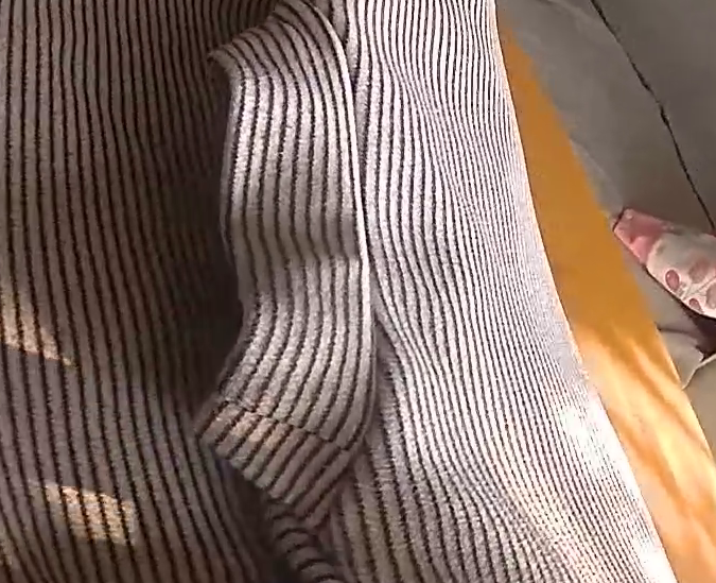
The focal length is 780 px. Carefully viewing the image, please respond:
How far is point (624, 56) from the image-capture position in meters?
1.294

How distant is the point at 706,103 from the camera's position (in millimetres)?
1454

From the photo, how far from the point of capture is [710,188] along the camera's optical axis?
1418 mm

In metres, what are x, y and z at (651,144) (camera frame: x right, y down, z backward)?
(0.456, -0.245, -1.186)

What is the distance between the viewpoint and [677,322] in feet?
2.757

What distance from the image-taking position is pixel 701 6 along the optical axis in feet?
4.912

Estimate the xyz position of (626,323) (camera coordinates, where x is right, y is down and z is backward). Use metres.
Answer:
(0.157, 0.016, -0.446)

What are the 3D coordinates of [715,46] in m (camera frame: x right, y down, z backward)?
(0.712, -0.535, -1.471)

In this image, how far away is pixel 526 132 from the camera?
1.555ft

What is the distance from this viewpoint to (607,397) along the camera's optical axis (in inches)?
14.43

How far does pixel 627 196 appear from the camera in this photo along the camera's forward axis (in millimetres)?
946

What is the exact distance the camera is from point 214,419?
13.3 cm
